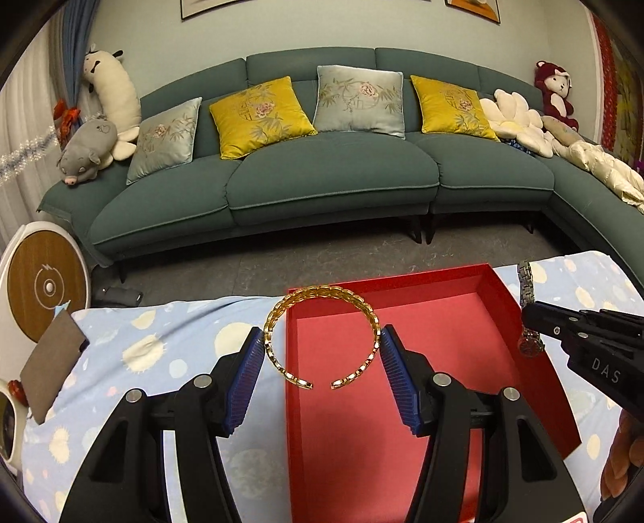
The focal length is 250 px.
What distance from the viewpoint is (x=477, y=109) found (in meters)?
0.891

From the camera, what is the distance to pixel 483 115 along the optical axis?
35.23 inches

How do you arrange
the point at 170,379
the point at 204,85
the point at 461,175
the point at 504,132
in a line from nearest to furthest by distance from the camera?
the point at 170,379 < the point at 461,175 < the point at 504,132 < the point at 204,85

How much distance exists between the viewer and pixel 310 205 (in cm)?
74.5

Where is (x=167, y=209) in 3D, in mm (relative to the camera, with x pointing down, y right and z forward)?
(-207, -532, 714)

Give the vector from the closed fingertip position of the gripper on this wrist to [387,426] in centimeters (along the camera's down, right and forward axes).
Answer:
(10.1, 5.6, 5.2)

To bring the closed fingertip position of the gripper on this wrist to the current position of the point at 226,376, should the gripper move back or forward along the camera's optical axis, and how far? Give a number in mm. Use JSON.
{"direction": "back", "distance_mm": 54}

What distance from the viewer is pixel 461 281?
0.266m

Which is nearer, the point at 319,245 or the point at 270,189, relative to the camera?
the point at 270,189

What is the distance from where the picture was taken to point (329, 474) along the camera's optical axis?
6.03 inches

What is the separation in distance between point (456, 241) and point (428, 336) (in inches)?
34.99

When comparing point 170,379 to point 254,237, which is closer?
point 170,379

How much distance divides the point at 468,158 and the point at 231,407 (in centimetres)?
99.1

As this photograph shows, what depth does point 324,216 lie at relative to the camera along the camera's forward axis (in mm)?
804

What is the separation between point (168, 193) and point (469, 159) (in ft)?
3.598

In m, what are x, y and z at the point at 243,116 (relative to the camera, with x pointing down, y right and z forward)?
(-0.666, -0.344, 0.891)

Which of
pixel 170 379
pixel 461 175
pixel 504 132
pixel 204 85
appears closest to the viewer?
pixel 170 379

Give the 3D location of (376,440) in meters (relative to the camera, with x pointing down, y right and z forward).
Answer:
(0.145, 0.046, 0.174)

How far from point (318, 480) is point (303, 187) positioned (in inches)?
27.90

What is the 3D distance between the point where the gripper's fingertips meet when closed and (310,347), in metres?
0.129

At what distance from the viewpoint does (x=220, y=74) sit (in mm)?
948

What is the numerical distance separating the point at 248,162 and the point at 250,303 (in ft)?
2.269

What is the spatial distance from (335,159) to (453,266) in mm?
588

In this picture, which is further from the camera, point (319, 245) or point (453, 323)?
point (319, 245)

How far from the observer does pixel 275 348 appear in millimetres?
253

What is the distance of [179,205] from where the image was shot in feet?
2.347

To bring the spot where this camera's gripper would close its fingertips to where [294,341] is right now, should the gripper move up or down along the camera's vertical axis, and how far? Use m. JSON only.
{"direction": "down", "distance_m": 0.035}
